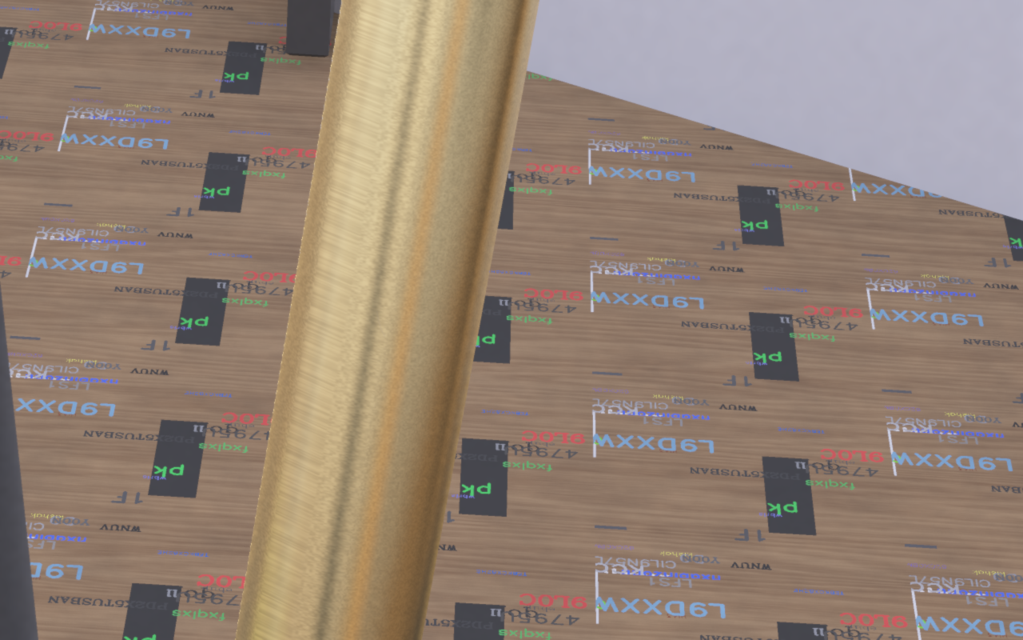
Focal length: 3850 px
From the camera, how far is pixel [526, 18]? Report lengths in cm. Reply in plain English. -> Approximately 89 cm.
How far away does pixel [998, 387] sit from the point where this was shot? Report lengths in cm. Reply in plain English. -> Roughly 322 cm.
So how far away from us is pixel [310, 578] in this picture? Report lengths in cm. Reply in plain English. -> It's 93 cm away.
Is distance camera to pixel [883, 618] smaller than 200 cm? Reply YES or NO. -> NO.
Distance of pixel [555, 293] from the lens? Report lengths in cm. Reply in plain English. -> 332 cm or so.
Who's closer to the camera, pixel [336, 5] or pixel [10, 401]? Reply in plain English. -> Pixel [10, 401], I think.
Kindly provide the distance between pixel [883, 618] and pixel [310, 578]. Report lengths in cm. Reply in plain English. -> roughly 201 cm
